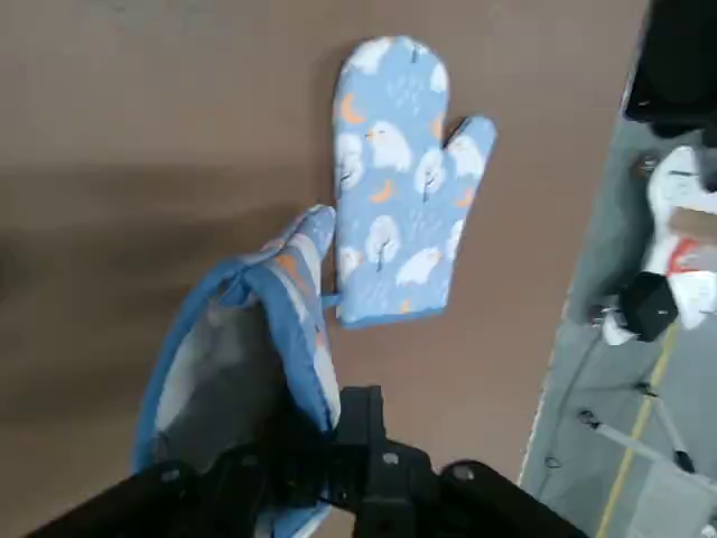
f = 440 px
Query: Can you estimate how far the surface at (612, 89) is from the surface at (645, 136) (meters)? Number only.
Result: 1.428
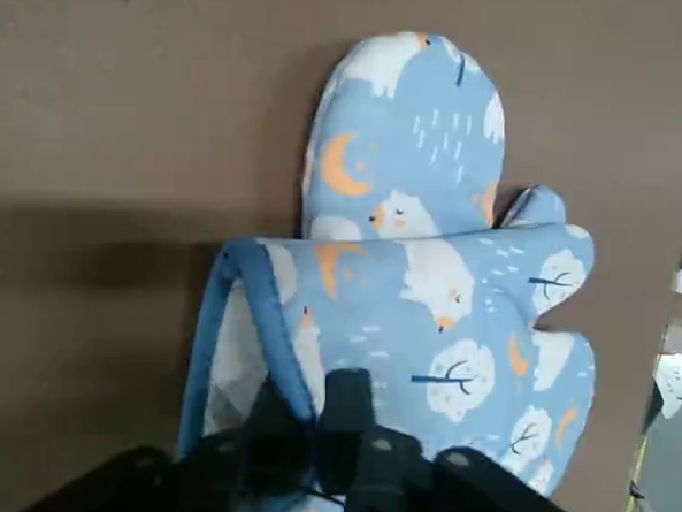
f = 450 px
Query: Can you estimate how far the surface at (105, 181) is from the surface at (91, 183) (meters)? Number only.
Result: 0.004
